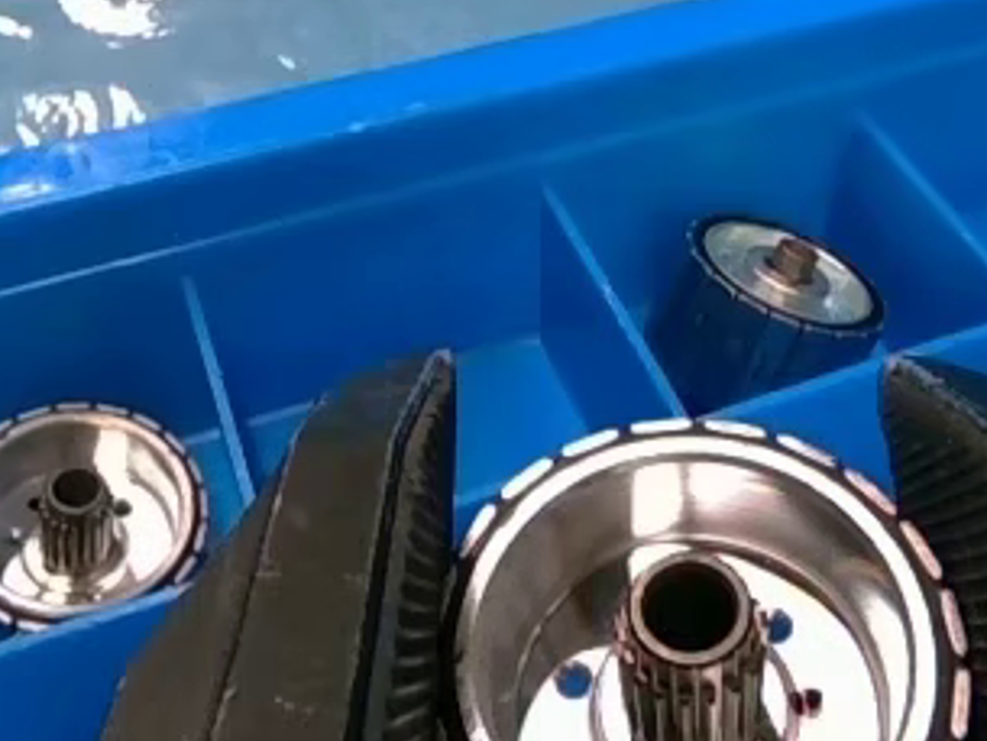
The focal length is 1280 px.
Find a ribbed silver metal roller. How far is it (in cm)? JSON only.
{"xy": [710, 677], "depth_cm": 7.6}
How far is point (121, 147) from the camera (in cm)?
16.6
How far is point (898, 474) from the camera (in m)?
0.10
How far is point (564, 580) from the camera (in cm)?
9.0
